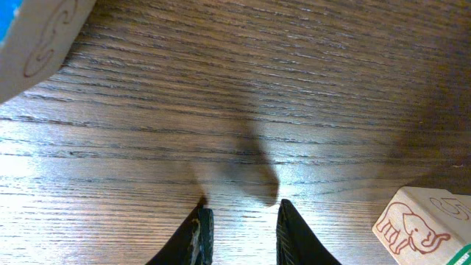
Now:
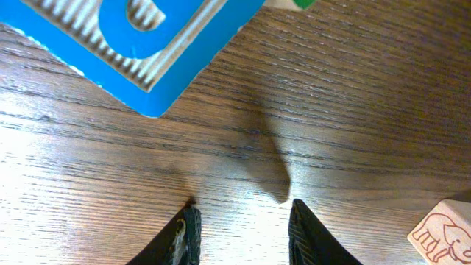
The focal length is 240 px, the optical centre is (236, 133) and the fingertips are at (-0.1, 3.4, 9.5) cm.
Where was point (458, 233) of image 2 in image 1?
[416, 222]
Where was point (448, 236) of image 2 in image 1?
[407, 226]
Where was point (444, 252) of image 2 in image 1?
[404, 242]
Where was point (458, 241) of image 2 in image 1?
[416, 230]
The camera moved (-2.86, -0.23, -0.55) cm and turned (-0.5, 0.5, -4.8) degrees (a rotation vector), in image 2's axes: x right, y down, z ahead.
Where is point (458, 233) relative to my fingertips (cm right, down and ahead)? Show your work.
Match in image 1: (416, 222)
Lens distortion: small
Without the rotation = (416, 222) rotated by (0.5, -0.5, 4.8) degrees = (404, 234)
Disparity in x = 404 - 458 = -54 px
Pixels from centre = 404 - 236 = 168 px
Depth = (focal length * move right - pixels from centre * move ahead) / disparity = (240 * (-2.86) - 168 * (-0.55)) / (-54) = (-686.4 - (-92.4)) / (-54) = -594 / (-54) = 11.0 cm
Right of the camera: about 10.3 cm
Down from the camera: about 4.7 cm
Offset = (right, down, depth) - fingertips = (10.3, 4.7, 11.0) - (-0.1, 3.4, 9.5) = (10.4, 1.3, 1.5) cm
Would closing now pinch that exact spot? no
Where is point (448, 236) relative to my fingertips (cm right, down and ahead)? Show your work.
Match in image 1: (407, 226)
Lens distortion: small
Without the rotation = (407, 226) rotated by (0.5, -0.5, 4.8) degrees = (395, 237)
Disparity in x = 395 - 448 = -53 px
Pixels from centre = 395 - 236 = 159 px
Depth = (focal length * move right - pixels from centre * move ahead) / disparity = (240 * (-2.86) - 159 * (-0.55)) / (-53) = (-686.4 - (-87.45)) / (-53) = -598.95 / (-53) = 11.3 cm
Right of the camera = (x - centre x) * depth / focal length = (448 - 236) * 11.3 / 240 = 10.0 cm
Down from the camera = (y - centre y) * depth / focal length = (236 - 133) * 11.3 / 240 = 4.8 cm
Offset = (right, down, depth) - fingertips = (10.0, 4.8, 11.3) - (-0.1, 3.4, 9.5) = (10.1, 1.4, 1.8) cm
Would closing now pinch that exact spot? no
